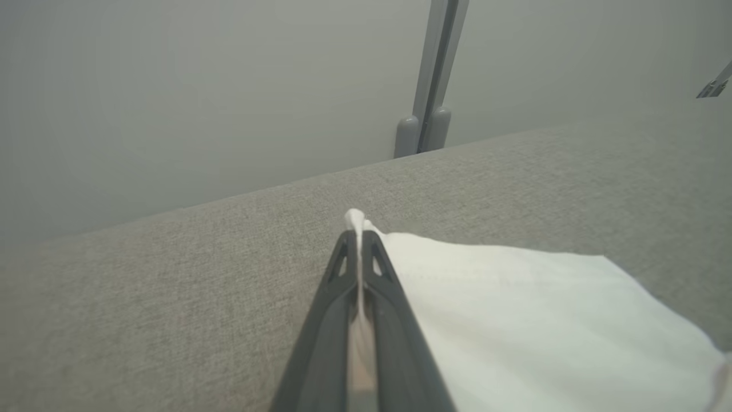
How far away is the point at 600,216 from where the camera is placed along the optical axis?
161 millimetres

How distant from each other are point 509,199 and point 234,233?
0.156 meters

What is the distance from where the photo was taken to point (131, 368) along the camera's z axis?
0.306ft

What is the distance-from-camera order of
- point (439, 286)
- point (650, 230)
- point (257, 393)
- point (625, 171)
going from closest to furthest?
point (257, 393) < point (439, 286) < point (650, 230) < point (625, 171)

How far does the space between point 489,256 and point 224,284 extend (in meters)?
0.122

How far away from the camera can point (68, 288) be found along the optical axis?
113mm

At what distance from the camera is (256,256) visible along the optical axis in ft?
0.425

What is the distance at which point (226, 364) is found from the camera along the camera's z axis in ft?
0.313

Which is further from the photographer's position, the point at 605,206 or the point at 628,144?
the point at 628,144

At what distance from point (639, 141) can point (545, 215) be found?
0.181 m

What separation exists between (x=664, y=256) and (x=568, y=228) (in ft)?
0.167

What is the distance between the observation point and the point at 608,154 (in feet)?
0.718

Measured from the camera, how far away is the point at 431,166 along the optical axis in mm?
192

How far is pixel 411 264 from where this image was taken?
128 millimetres

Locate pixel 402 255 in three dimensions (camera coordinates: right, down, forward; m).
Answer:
(0.017, 0.018, 0.132)

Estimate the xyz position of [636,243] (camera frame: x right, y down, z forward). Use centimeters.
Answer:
(14.7, 1.4, 14.6)
